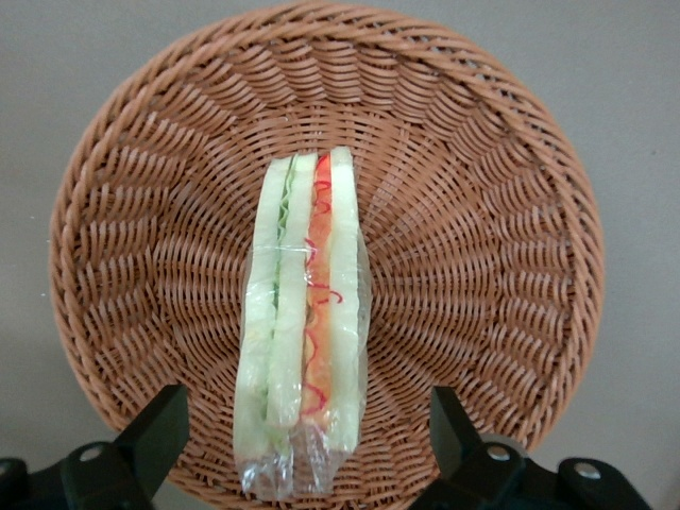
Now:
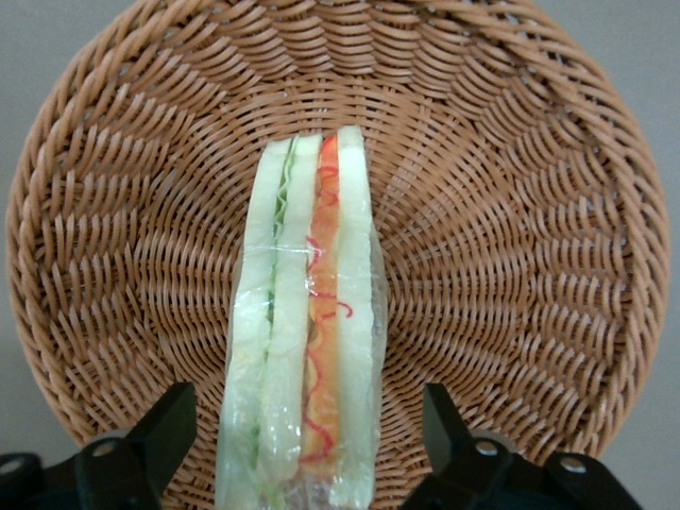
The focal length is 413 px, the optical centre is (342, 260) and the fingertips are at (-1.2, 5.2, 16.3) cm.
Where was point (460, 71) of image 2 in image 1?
[432, 102]
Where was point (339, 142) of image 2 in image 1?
[332, 161]
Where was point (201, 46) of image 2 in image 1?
[217, 81]
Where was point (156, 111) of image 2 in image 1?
[177, 133]
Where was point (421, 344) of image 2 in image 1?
[403, 334]
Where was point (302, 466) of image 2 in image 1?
[302, 417]
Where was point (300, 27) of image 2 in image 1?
[299, 66]
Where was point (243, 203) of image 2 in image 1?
[250, 211]
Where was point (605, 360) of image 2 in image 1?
[556, 344]
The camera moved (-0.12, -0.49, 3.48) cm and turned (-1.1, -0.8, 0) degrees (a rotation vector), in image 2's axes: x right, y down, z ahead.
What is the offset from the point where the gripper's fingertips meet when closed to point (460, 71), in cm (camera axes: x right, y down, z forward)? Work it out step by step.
Same point in image 1: (432, 102)
Lens distortion: small
Corrected for the turn = (432, 102) rotated by (1.1, 0.8, 0) degrees = (439, 92)
Disparity in x = 439 − 460 = -21 px
Pixels from centre = 439 − 342 = 97 px
Depth = (focal length × move right − pixels from centre × move ahead) ÷ disparity = (413 × (-0.12) − 97 × 3.48) ÷ (-21) = (-49.56 − 337.56) ÷ (-21) = -387.12 ÷ (-21) = 18.4 cm
Right of the camera = (x − centre x) × depth ÷ focal length = (460 − 342) × 18.4 ÷ 413 = 5.3 cm
Down from the camera = (y − centre y) × depth ÷ focal length = (71 − 260) × 18.4 ÷ 413 = -8.4 cm
From the fingertips = (right, down, depth) − fingertips = (5.3, -8.4, 18.4) − (-1.2, 5.2, 16.3) = (6.5, -13.6, 2.1) cm
Between the fingers? no
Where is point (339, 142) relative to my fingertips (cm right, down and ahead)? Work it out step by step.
Same point in image 1: (332, 161)
Lens distortion: small, but there's too little parallax to triangulate reliably
Depth by eye ≈ 17.8 cm
Right of the camera = (x − centre x) × depth ÷ focal length = (339 − 342) × 17.8 ÷ 413 = -0.1 cm
Down from the camera = (y − centre y) × depth ÷ focal length = (142 − 260) × 17.8 ÷ 413 = -5.1 cm
From the fingertips = (right, down, depth) − fingertips = (-0.1, -5.1, 17.8) − (-1.2, 5.2, 16.3) = (1.1, -10.3, 1.5) cm
Between the fingers? no
